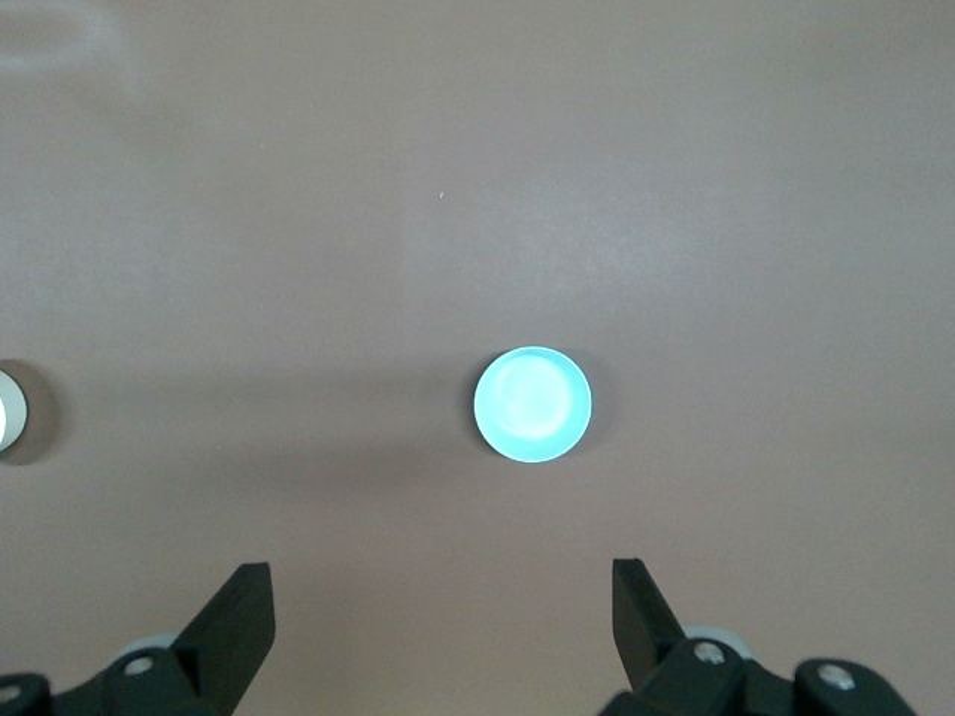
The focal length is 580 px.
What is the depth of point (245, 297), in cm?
60.7
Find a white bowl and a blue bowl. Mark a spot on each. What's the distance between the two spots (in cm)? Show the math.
White bowl: pixel (8, 412), depth: about 58.3 cm
Blue bowl: pixel (533, 404), depth: about 61.2 cm
Offset in the image plane: about 53.8 cm
Depth offset = 61.2 - 58.3 = 2.9 cm
Distance = sqrt(offset in the image plane^2 + depth offset^2) = sqrt(53.8^2 + 2.9^2) = 53.9 cm
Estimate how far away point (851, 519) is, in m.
0.633
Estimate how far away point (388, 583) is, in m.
0.636
